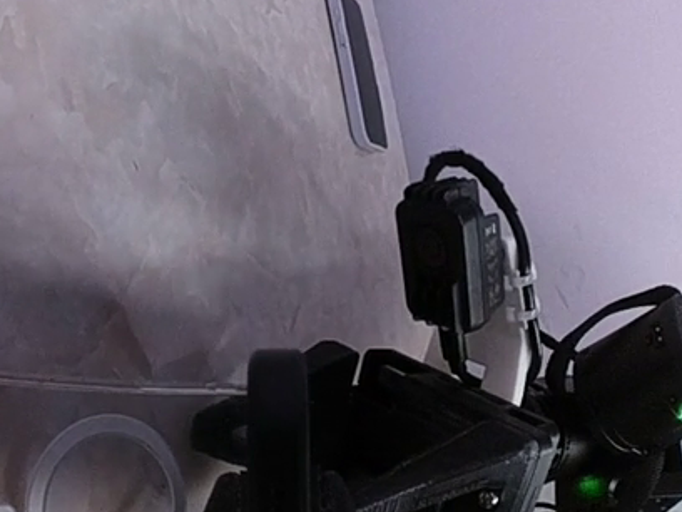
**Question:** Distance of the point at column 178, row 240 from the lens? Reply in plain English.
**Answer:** 9.0 inches, roughly.

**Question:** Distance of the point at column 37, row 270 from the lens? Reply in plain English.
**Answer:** 6.2 inches, roughly.

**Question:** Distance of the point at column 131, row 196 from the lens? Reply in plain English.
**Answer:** 8.0 inches, roughly.

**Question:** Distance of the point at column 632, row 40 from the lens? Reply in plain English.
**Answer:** 24.7 inches, roughly.

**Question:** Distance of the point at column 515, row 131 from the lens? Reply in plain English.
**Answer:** 26.9 inches, roughly.

